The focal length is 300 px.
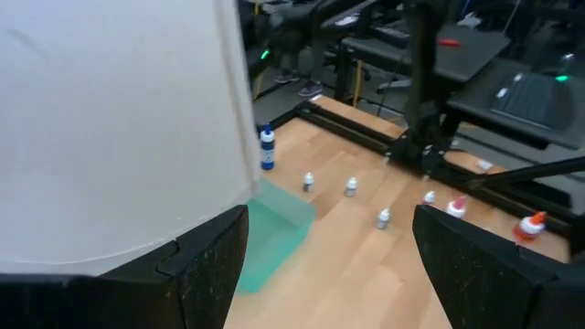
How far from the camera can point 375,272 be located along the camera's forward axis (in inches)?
20.65

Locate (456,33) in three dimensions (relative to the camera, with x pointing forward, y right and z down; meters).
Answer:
(1.202, 0.661, -0.550)

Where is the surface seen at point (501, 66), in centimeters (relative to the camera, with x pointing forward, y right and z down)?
(111.8, 78.6, -38.7)

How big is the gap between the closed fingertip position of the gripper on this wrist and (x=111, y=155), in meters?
0.127

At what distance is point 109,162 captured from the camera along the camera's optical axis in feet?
0.539

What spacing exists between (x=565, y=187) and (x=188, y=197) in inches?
35.64

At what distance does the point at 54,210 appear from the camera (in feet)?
0.531

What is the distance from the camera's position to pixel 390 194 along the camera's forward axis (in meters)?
0.685

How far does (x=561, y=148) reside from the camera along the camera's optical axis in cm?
77.7

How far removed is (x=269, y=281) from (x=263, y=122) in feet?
1.543

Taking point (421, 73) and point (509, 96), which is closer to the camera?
point (421, 73)

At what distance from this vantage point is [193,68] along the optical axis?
6.92 inches

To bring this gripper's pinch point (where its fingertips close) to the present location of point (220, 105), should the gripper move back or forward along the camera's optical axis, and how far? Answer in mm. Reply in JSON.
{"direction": "forward", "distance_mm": 92}

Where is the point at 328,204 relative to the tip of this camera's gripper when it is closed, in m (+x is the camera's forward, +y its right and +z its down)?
(0.535, 0.062, 0.060)

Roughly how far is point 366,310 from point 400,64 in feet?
2.696

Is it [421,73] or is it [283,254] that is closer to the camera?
[283,254]

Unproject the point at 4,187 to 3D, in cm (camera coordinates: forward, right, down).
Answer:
(14.9, -14.7, 1.0)

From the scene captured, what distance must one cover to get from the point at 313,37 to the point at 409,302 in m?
0.469

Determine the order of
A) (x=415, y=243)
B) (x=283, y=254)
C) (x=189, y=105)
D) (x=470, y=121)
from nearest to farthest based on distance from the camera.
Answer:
(x=415, y=243) < (x=189, y=105) < (x=283, y=254) < (x=470, y=121)

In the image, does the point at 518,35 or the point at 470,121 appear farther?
the point at 518,35

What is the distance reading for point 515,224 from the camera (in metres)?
0.635

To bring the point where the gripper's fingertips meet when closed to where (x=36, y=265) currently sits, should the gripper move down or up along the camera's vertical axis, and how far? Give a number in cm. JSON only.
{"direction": "down", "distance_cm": 3.8}

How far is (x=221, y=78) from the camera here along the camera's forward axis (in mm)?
196

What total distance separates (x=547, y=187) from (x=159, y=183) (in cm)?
87.6

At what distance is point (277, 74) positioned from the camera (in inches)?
123.45

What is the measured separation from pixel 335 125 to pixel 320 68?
2.261 meters

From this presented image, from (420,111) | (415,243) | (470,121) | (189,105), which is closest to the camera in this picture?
(415,243)
